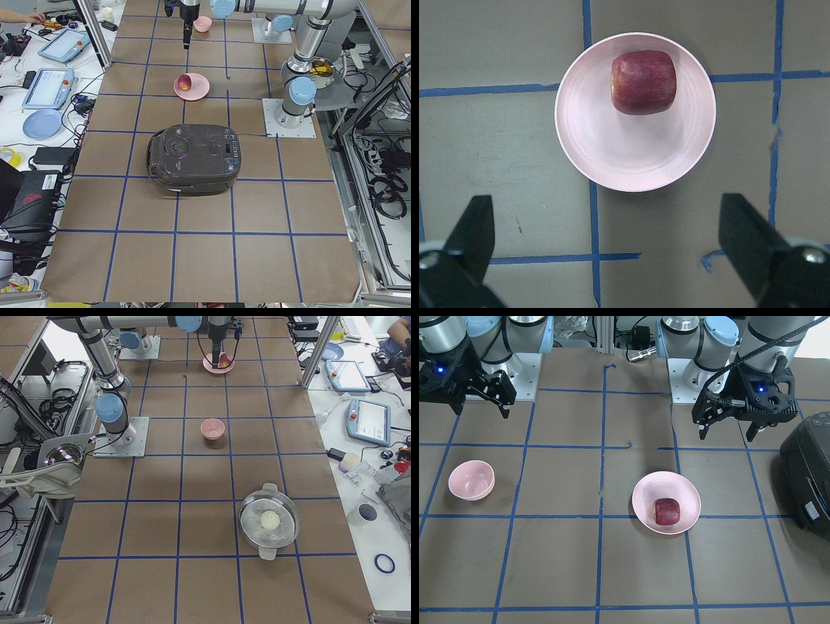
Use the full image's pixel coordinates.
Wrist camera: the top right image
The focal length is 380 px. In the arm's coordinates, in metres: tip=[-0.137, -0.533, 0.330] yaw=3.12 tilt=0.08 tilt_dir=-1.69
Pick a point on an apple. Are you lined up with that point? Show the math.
Apple: pixel (643, 82)
Spot straight below the gripper: (592, 111)
Error right in the image ≈ 0.053 m
Error up in the image ≈ 0.040 m
Image right, in the arm's axes = (cos(yaw), sin(yaw)) = (cos(3.12), sin(3.12)) = (-1.000, 0.022)
Image up, in the arm's axes = (-sin(yaw), cos(yaw)) = (-0.022, -1.000)
Move = error right · image right + error up · image up = 0.053 · (-1.000, 0.022) + 0.040 · (-0.022, -1.000) = (-0.054, -0.039) m
New position = tip + move = (-0.137, -0.533) + (-0.054, -0.039) = (-0.191, -0.572) m
Length of the move = √((-0.054)² + (-0.039)²) = 0.067 m
Lined up (within 0.02 m)? 0.067 ≥ 0.02, so no
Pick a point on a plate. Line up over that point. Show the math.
Plate: pixel (637, 160)
Spot straight below the gripper: (592, 111)
Error right in the image ≈ 0.058 m
Error up in the image ≈ -0.064 m
Image right, in the arm's axes = (cos(yaw), sin(yaw)) = (cos(3.12), sin(3.12)) = (-1.000, 0.022)
Image up, in the arm's axes = (-sin(yaw), cos(yaw)) = (-0.022, -1.000)
Move = error right · image right + error up · image up = 0.058 · (-1.000, 0.022) + (-0.064) · (-0.022, -1.000) = (-0.057, 0.065) m
New position = tip + move = (-0.137, -0.533) + (-0.057, 0.065) = (-0.194, -0.468) m
Length of the move = √((-0.057)² + 0.065²) = 0.086 m
Lined up before the move (within 0.02 m)? 0.086 ≥ 0.02, so no
